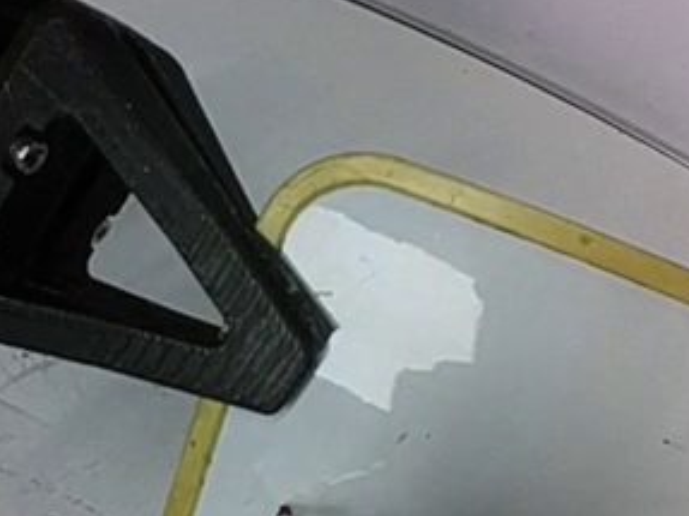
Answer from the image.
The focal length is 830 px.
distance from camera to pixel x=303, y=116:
0.496 m
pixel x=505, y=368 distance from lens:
0.140 m
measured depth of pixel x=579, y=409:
0.138 m
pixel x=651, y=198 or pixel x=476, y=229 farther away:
Pixel x=651, y=198
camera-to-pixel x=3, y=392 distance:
0.327 m
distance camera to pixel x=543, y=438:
0.139 m
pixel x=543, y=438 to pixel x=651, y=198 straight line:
0.378 m
